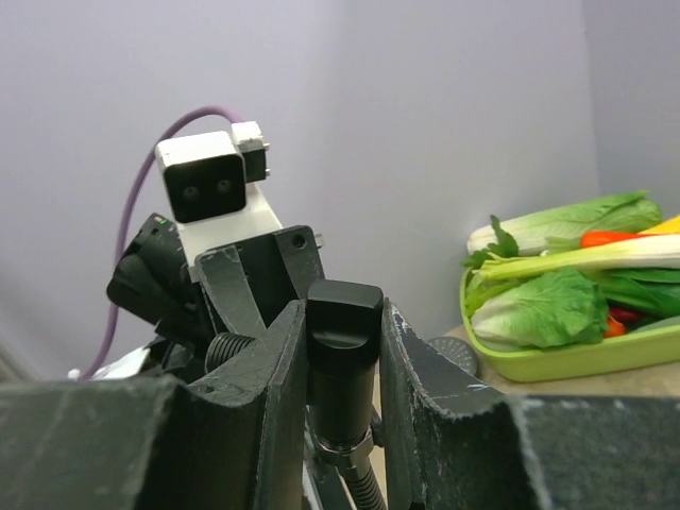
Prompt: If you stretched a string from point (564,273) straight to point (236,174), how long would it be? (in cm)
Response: I get 48.9 centimetres.

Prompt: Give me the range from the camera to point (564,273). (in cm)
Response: 56.1 centimetres.

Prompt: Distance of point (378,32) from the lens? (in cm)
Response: That's 61.2 centimetres.

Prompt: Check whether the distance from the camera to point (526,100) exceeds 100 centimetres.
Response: Nope

